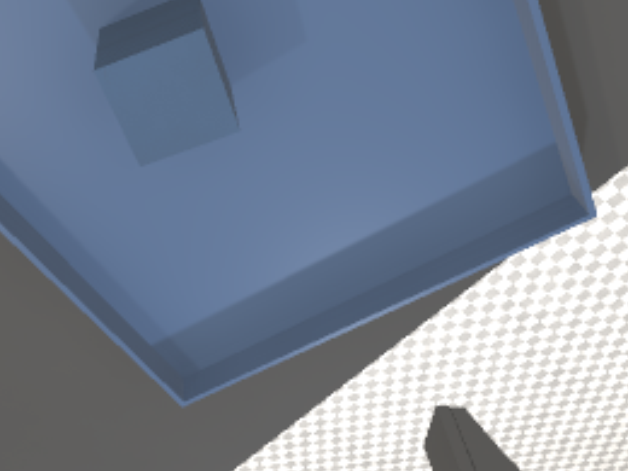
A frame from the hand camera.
Q1. Depth check: which is nearer the camera, point (452, 148) or the cube seen at (165, 80)?
A1. cube seen at (165, 80)

Q2. What's the camera depth reading for point (498, 428)? Use centimeters. Digits only.
A2. 174.0

Q3. Any idea how far point (286, 194) is from the cube seen at (165, 80)? Use centimeters. Digits only.
A3. 9.7

Q4. Say which is more distant from the camera: point (105, 213) or point (252, 419).
A4. point (252, 419)

